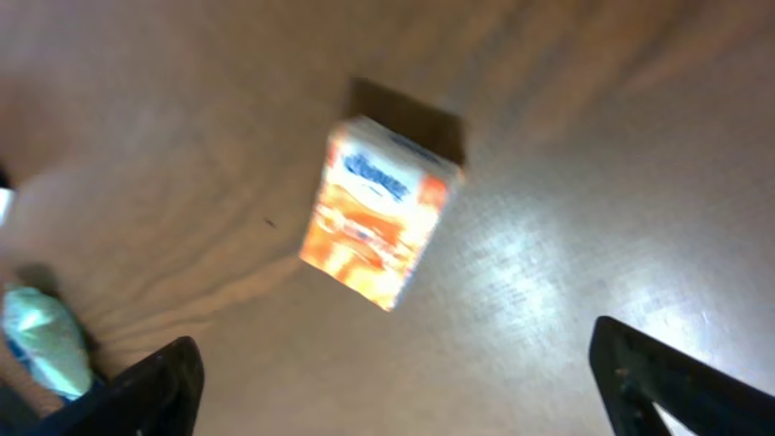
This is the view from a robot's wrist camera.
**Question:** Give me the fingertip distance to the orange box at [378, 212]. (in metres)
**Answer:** 0.080

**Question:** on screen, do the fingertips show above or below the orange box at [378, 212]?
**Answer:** below

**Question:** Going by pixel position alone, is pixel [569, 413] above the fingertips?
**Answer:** no

